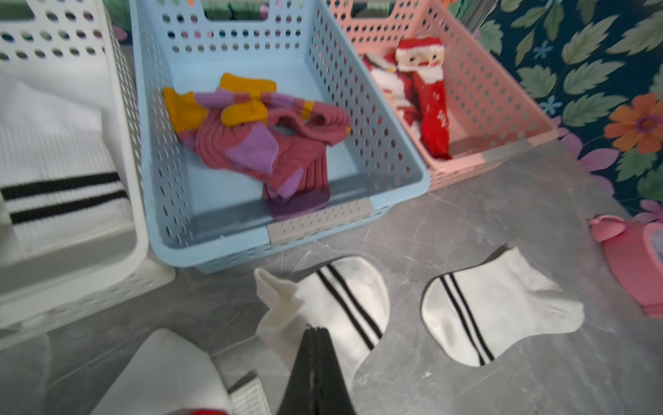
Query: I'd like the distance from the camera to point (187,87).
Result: 11.6 inches
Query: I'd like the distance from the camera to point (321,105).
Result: 9.6 inches
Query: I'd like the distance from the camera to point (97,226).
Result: 7.7 inches
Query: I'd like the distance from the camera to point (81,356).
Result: 6.7 inches
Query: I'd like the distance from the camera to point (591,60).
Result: 16.6 inches
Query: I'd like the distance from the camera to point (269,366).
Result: 7.5 inches
